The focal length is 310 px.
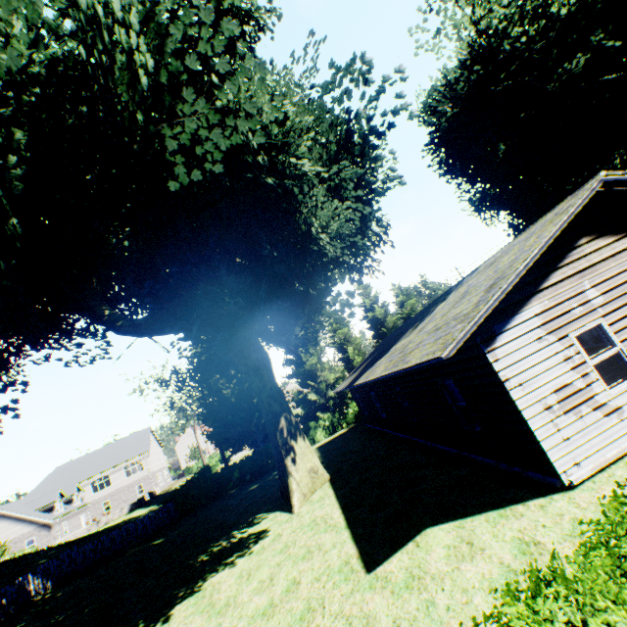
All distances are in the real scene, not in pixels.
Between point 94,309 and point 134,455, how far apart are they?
4885 cm

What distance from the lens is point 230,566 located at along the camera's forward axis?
10961 mm

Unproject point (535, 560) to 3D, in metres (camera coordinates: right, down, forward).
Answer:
(2.04, 2.28, 2.89)

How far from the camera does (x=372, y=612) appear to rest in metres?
5.80

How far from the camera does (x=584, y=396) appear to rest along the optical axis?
709 cm

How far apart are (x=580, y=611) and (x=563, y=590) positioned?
200 millimetres

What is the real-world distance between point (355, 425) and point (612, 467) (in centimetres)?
2360

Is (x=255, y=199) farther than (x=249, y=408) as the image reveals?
No

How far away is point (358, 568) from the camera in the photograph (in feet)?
24.1

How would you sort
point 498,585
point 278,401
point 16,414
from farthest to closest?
1. point 16,414
2. point 278,401
3. point 498,585

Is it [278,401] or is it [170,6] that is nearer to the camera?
[170,6]

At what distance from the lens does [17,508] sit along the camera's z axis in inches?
1597

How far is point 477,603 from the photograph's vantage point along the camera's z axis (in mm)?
4945

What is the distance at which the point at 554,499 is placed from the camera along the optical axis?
646 centimetres

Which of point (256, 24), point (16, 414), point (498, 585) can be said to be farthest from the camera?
point (16, 414)

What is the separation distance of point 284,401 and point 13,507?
49106mm

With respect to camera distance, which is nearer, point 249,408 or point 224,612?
point 224,612

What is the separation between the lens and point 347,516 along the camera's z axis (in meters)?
10.4

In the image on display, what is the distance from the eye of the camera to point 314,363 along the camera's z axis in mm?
32438

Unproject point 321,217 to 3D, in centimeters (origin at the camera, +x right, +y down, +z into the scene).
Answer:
(29, -336, 1104)

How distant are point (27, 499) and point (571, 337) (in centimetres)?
6520

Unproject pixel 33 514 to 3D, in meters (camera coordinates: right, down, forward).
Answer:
(-35.77, 25.75, 40.09)

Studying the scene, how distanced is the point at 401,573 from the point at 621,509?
199 inches
